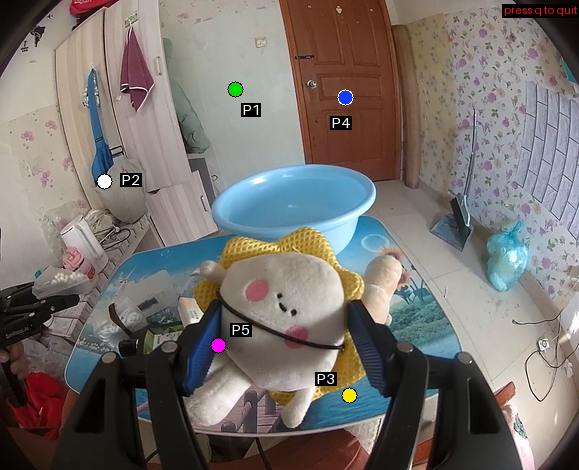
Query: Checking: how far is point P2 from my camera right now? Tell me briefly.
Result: 27.9 inches from the camera.
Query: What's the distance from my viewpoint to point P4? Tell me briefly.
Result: Around 54.0 inches.
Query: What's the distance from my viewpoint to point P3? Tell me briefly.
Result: It's about 6.6 inches away.
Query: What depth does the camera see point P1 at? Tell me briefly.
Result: 50.2 inches, roughly.
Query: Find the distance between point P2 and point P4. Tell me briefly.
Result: About 65.0 inches, straight-line.
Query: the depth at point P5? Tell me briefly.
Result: Close to 4.0 inches.
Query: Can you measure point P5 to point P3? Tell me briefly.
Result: Around 5.7 inches, point to point.
